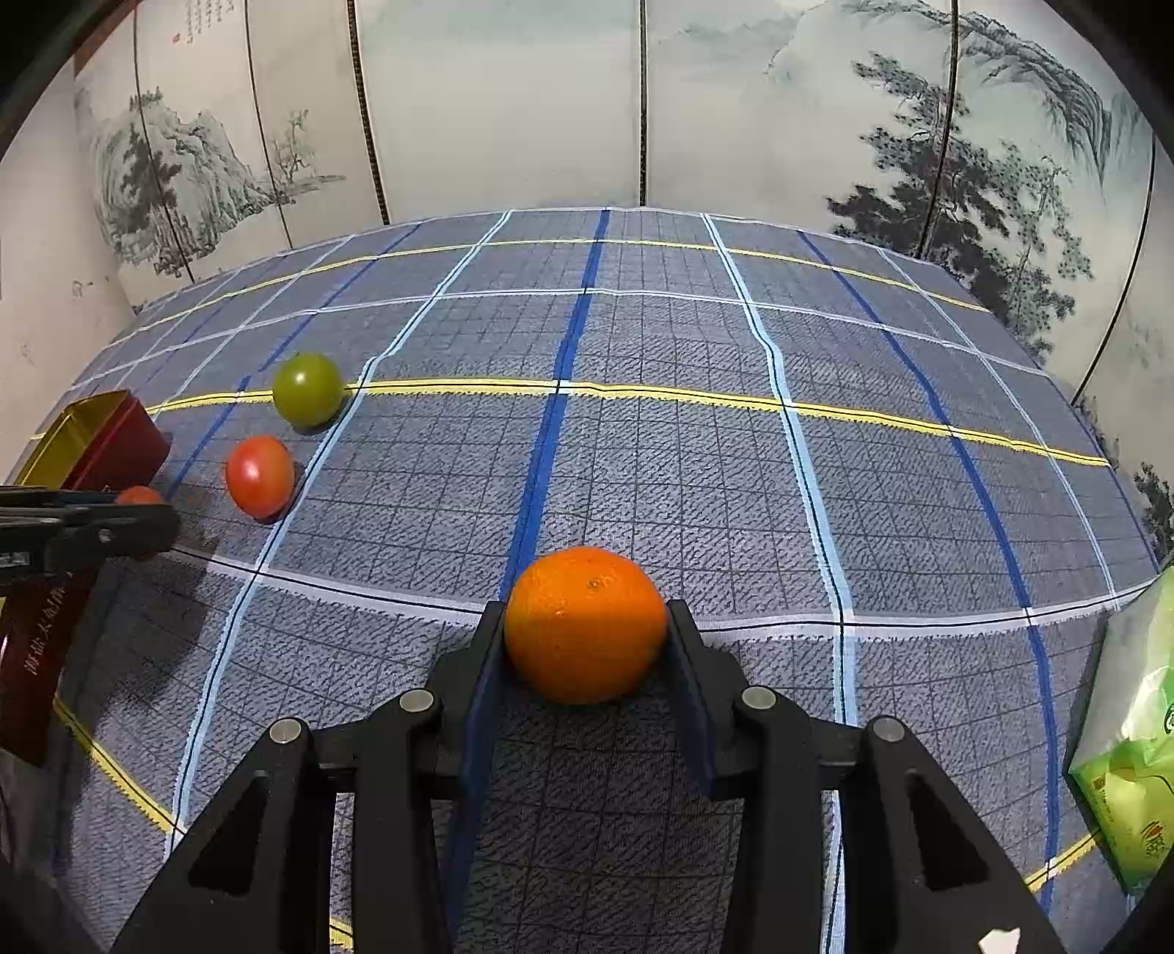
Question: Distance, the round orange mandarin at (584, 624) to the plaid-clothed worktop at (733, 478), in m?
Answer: 0.093 meters

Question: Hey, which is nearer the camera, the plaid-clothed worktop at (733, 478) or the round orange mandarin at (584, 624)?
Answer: the round orange mandarin

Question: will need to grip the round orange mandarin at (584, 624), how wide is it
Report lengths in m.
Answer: 0.039 meters

